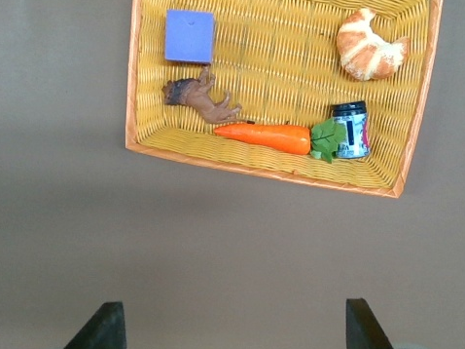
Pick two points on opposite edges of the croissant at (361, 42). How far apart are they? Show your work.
Real size ≈ 9.7 cm
Opposite edges: (340, 26), (397, 69)
Size in the image = √((397 − 340)² + (69 − 26)²) = 71 px
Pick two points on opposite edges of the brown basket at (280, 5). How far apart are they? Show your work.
Real size ≈ 39.6 cm
Opposite edges: (131, 38), (427, 91)
Size in the image = √((427 − 131)² + (91 − 38)²) = 301 px
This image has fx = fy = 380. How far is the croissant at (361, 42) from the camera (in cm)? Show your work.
Depth = focal length × real size ÷ size in the image = 380 × 9.7 ÷ 71 = 51.9 cm
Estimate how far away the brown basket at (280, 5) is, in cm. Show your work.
Depth = focal length × real size ÷ size in the image = 380 × 39.6 ÷ 301 = 50.0 cm
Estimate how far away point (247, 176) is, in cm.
58.5
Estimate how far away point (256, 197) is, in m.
0.59
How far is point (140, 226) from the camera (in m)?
0.60
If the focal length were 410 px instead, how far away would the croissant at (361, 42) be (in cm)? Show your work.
Depth = focal length × real size ÷ size in the image = 410 × 9.7 ÷ 71 = 56.0 cm
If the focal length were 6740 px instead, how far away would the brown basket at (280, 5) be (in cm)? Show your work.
Depth = focal length × real size ÷ size in the image = 6740 × 39.6 ÷ 301 = 886.7 cm
